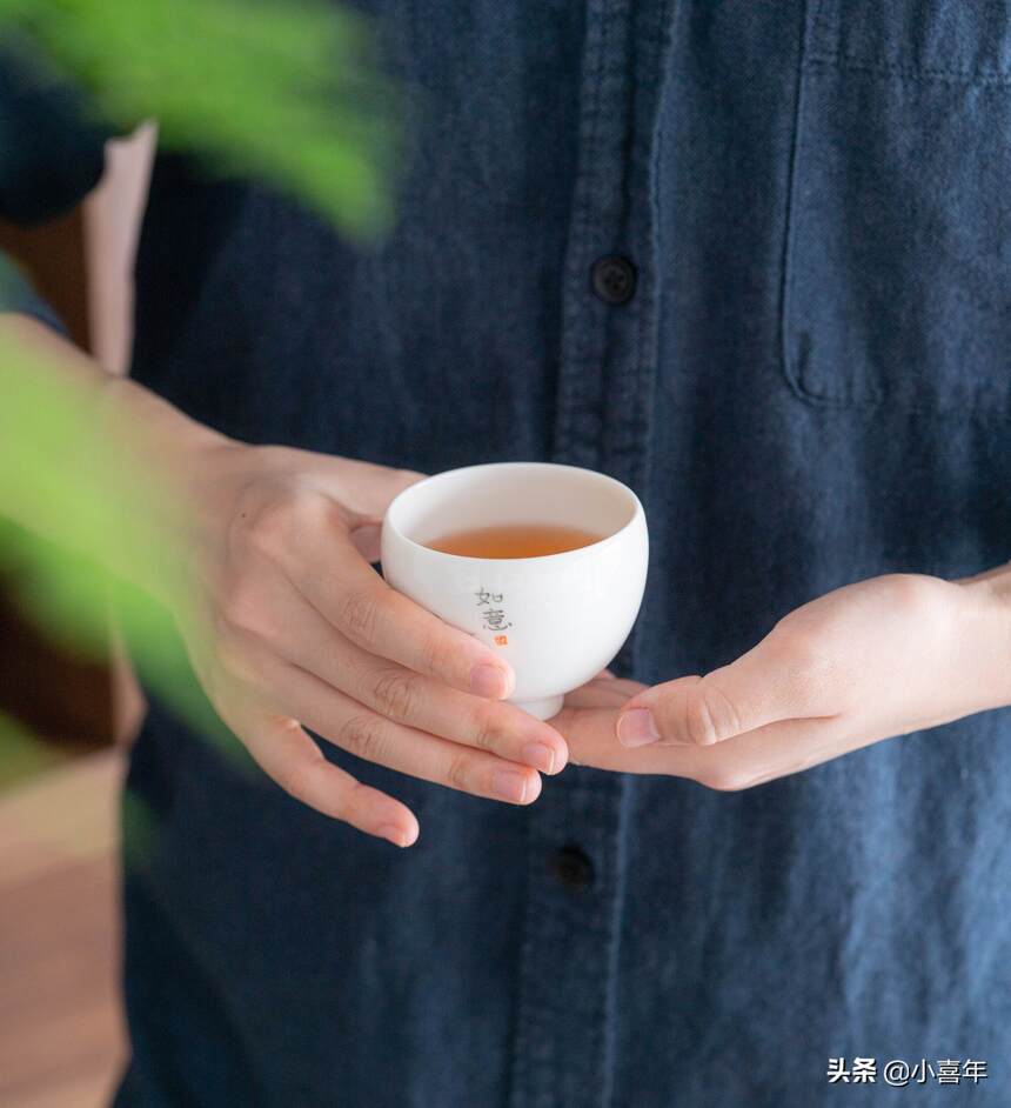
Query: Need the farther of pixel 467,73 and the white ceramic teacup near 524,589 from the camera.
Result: Pixel 467,73.
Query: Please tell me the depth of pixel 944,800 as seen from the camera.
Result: 630 millimeters.
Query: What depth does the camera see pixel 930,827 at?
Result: 633 millimeters.
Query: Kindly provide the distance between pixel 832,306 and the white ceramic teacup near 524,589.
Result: 173 millimeters.
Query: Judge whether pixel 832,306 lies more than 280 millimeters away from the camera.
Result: Yes.
